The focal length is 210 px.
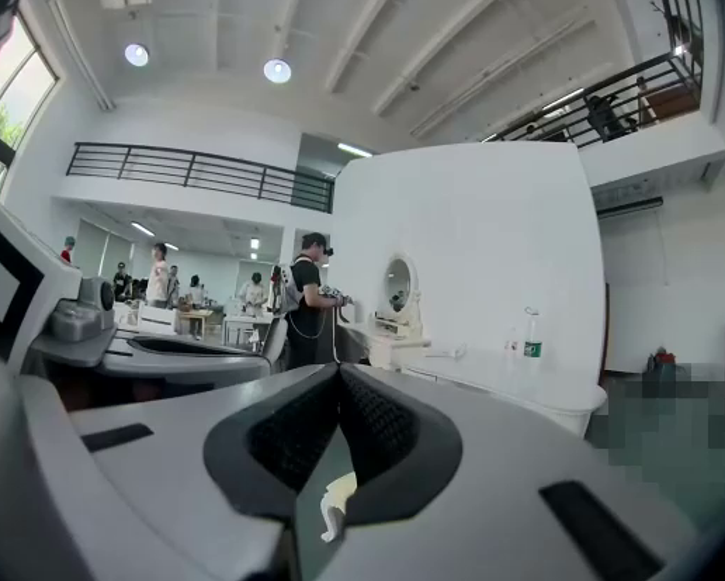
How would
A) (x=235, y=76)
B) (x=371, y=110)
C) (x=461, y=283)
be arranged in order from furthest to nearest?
1. (x=371, y=110)
2. (x=235, y=76)
3. (x=461, y=283)

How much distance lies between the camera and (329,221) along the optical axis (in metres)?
4.34

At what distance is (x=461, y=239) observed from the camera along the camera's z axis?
5.316 ft

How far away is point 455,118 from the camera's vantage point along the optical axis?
414.2 cm

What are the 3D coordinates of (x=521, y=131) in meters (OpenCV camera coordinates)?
(2.872, -2.625, 2.633)

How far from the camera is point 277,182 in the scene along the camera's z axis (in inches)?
149.83

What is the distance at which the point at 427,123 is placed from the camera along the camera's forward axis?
4.39 metres

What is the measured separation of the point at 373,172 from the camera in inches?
117.06

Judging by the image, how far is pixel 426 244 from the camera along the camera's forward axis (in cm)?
196.9

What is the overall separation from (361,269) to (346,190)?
1838 mm

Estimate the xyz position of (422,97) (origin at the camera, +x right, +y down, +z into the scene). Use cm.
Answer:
(153.7, -446.8, 376.2)

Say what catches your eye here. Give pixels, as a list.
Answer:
- stool leg (330, 508)

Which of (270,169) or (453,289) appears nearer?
(453,289)

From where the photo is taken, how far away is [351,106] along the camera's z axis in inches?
164.84

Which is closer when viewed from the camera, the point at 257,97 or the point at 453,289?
the point at 453,289

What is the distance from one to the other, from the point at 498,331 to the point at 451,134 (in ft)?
19.13

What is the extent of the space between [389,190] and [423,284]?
138.5 cm

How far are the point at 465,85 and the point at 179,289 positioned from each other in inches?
263.92
